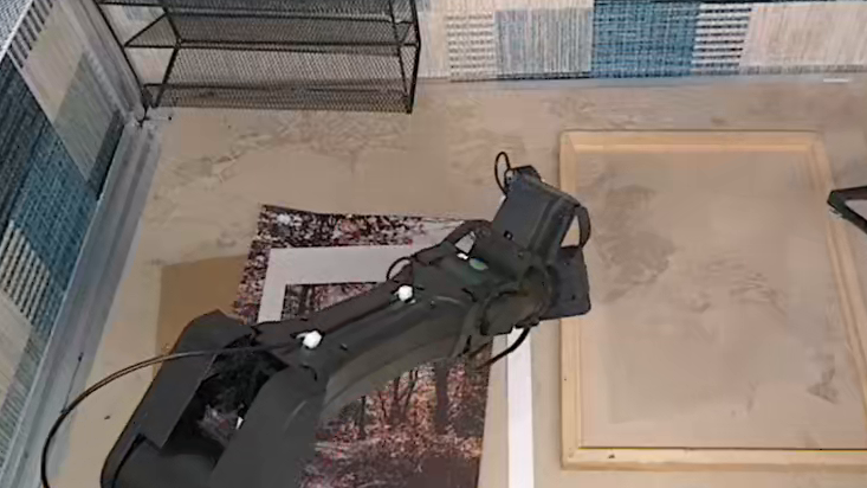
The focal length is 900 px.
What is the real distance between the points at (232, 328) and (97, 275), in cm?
65.8
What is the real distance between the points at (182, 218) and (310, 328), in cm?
62.4
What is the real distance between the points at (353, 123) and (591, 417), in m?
0.515
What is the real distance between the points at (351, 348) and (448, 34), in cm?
72.6
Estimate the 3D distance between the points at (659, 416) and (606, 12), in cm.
53.7
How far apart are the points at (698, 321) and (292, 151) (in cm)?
56.2
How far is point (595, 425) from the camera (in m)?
0.922
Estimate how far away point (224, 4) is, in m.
1.161
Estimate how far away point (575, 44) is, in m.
1.230
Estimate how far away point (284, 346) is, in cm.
52.4
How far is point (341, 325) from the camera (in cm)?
56.2
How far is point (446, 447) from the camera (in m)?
0.908
